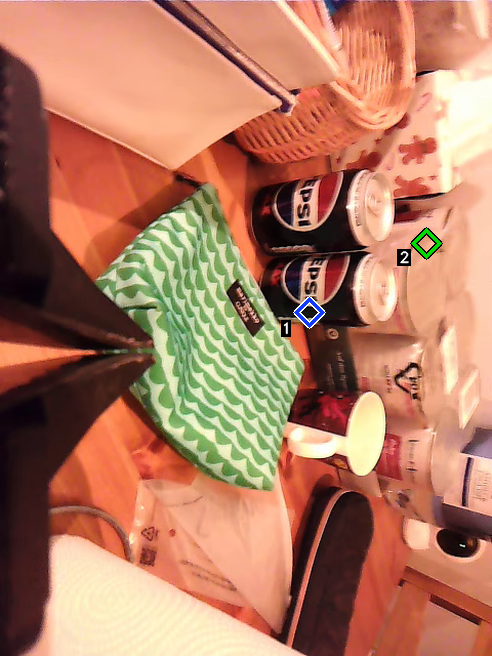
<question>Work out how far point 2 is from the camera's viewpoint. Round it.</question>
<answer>45 cm.</answer>
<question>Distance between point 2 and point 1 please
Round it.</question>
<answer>14 cm.</answer>
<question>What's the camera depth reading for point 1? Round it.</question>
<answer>41 cm.</answer>
